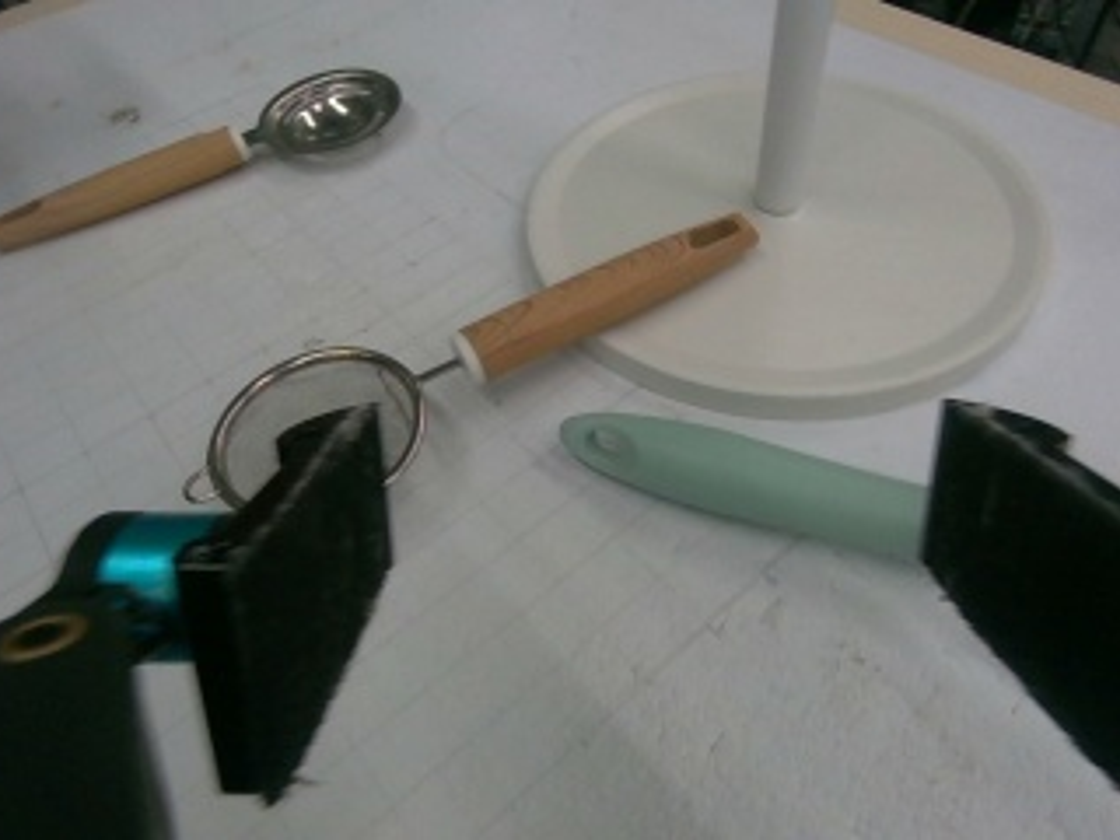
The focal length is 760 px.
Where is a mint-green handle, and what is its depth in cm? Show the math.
Pixel: (733, 477)
Edge pixels: (733, 515), (753, 440)
Size in the image = sqrt((753 - 733)**2 + (515 - 440)**2) = 78 px
Actual size ~ 2.3 cm
Depth = focal length * actual size / size in the image = 760 * 2.3 / 78 = 22.4 cm
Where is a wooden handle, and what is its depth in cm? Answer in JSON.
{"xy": [204, 155], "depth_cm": 36.2}
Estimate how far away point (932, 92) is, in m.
0.37
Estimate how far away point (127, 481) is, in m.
0.27
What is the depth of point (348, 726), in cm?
20.8
